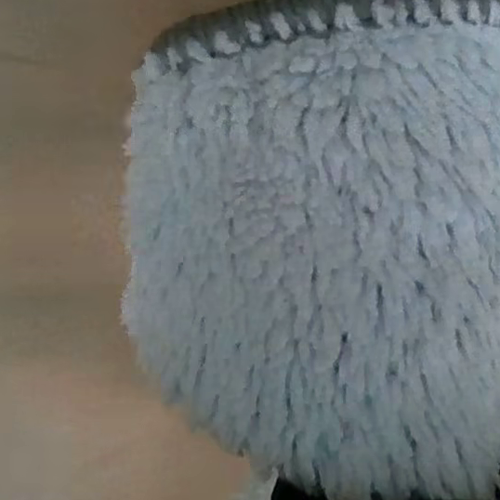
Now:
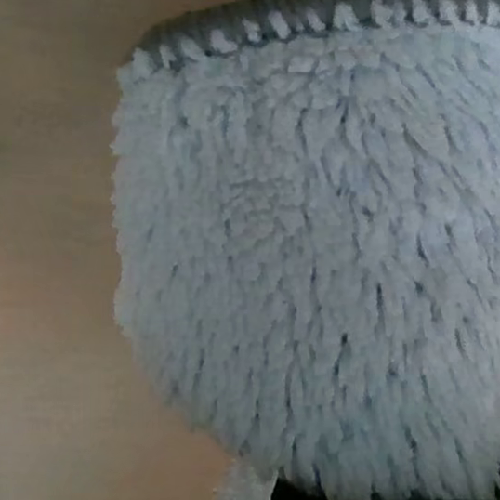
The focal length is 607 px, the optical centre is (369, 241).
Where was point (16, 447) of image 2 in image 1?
out of view
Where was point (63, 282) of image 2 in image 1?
[135, 392]
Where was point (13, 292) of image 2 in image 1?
[89, 397]
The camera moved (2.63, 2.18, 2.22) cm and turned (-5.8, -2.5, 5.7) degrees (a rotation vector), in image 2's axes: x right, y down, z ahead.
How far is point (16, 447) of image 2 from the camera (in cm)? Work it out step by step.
Match in image 1: out of view, so can't triangulate
Depth by eye: about 19.7 cm
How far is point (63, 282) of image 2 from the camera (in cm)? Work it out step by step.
Match in image 1: (135, 392)
Lens distortion: small
With the camera's turn undone = (135, 392) rotated by (5.8, 2.5, -5.7) degrees = (182, 347)
Shift in x = 182 - 63 = 119 px
Pixels from centre = 182 - 369 = -187 px
Depth = (focal length * move right - pixels from centre * move ahead) / shift = (607 * 2.63 - (-187) * 2.22) / 119 = (1596.41 - (-415.14)) / 119 = 2011.55 / 119 = 16.9 cm
